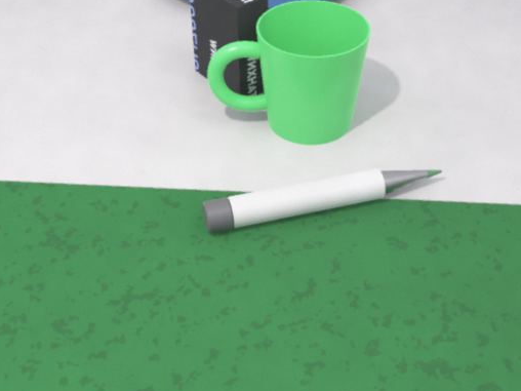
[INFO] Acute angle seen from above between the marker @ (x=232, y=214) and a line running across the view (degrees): 15
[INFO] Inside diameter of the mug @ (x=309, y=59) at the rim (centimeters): 7
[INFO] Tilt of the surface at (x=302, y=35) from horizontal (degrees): 84
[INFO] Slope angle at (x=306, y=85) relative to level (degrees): 84
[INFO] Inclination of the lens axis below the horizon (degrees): 42
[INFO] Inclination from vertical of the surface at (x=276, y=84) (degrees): 6
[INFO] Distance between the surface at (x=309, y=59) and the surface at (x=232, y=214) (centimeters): 10
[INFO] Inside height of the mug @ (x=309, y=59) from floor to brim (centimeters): 7
